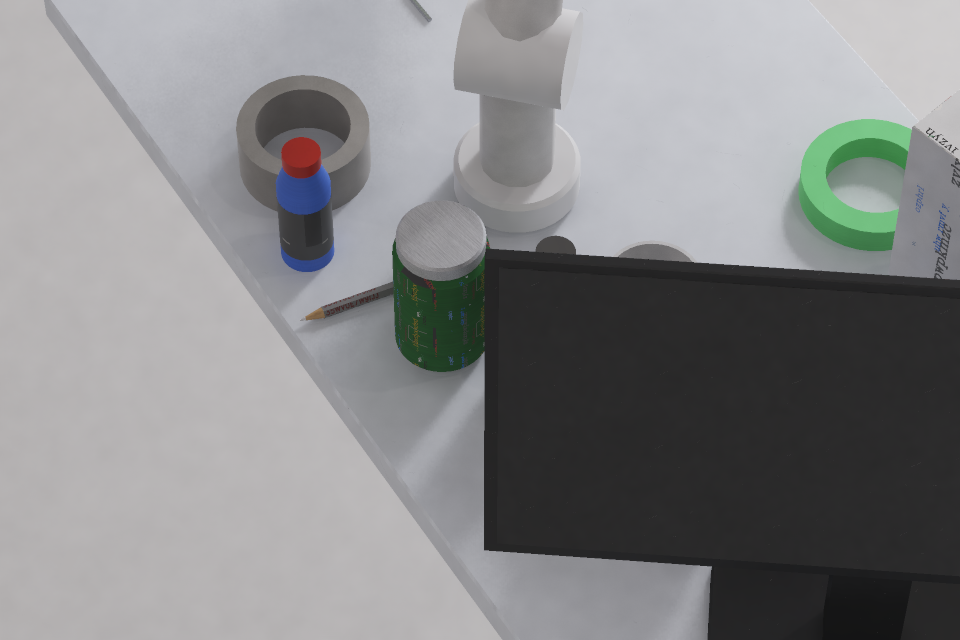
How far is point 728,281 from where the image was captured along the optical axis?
2.031 m

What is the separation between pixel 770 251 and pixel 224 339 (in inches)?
48.32

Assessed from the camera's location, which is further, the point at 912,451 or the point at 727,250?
the point at 727,250

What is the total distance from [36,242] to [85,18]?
1.076 m

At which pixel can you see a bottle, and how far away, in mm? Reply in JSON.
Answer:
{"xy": [304, 207], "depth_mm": 2524}

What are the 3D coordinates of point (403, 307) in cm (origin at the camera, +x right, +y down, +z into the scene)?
(-5.7, -0.9, 248.2)

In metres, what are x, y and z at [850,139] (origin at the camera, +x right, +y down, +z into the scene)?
(0.296, -0.144, 2.638)

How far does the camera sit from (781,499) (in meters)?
2.219

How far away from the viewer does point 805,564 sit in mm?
2282

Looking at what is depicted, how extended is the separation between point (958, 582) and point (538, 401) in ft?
1.138

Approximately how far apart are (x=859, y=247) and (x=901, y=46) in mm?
1412

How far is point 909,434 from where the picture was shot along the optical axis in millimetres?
2146

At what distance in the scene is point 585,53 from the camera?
2.724 meters

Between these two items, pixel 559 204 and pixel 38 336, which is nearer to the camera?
pixel 559 204

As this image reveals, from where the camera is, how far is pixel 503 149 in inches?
100.85

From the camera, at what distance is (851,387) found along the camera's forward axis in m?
2.109

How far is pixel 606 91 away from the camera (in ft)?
8.856

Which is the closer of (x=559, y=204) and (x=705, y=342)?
(x=705, y=342)
